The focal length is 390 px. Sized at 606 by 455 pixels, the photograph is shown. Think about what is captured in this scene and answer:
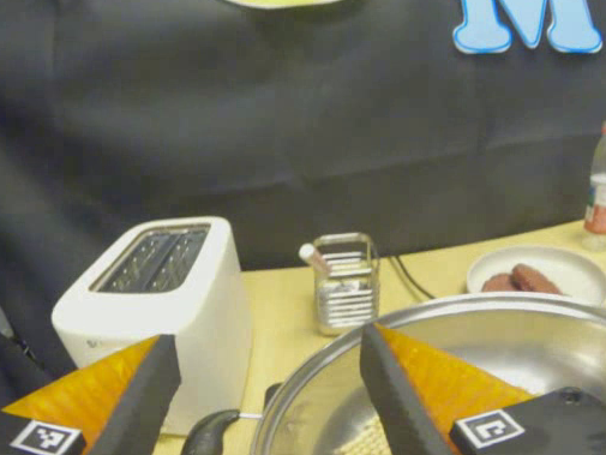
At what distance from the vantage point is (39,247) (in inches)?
22.98

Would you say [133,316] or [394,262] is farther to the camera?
[394,262]

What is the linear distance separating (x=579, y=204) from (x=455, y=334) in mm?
596

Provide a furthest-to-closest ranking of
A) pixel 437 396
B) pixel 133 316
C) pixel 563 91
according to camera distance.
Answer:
pixel 563 91, pixel 133 316, pixel 437 396

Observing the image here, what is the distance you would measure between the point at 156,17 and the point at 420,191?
1.700ft

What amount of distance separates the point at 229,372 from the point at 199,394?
0.194 ft

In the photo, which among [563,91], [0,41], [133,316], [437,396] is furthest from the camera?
[563,91]

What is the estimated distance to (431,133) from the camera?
57.0cm

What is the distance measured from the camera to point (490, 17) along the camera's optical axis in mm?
496

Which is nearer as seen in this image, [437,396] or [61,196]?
[437,396]

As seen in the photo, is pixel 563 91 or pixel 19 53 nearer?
pixel 19 53

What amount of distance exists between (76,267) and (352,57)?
24.64 inches

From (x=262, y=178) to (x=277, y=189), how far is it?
31 millimetres

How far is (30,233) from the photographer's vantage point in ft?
1.87

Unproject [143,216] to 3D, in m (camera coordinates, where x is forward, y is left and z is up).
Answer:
(0.588, 0.260, 0.015)

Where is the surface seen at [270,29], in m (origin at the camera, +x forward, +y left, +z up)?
(0.476, 0.040, 0.318)

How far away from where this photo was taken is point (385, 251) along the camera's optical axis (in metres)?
0.65

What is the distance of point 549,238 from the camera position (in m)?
0.60

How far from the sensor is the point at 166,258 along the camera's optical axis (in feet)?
1.18

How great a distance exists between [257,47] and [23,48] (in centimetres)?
39.0

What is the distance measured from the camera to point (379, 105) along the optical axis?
1.781 feet

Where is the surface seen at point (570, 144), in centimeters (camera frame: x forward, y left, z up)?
(58.8, -52.1, 15.1)

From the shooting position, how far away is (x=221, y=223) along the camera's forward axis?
1.378 ft
